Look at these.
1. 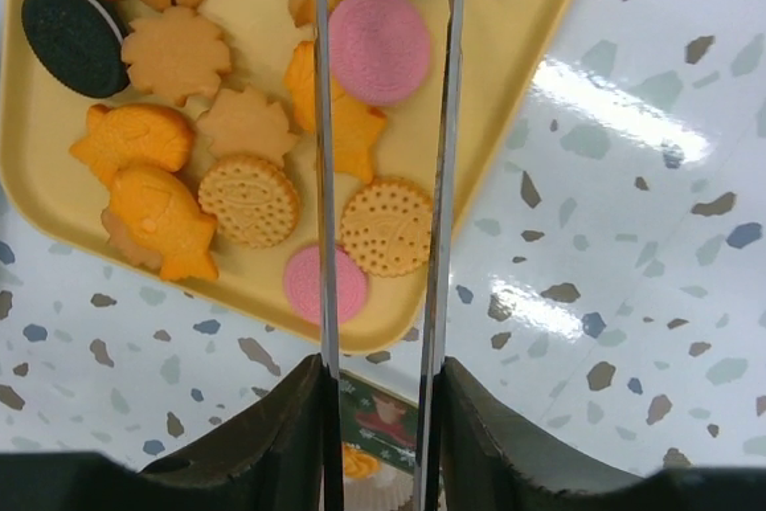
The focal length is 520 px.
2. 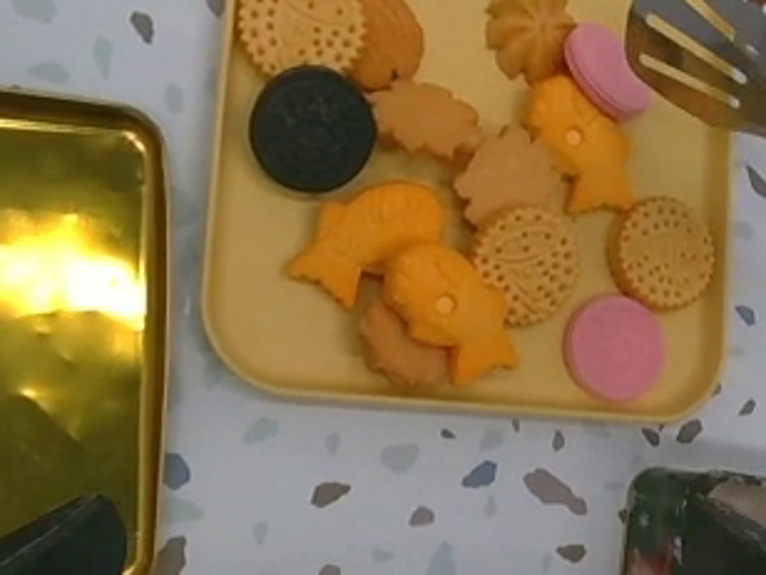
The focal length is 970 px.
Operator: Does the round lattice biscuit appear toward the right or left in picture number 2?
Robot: right
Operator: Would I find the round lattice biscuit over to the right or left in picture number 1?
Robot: left
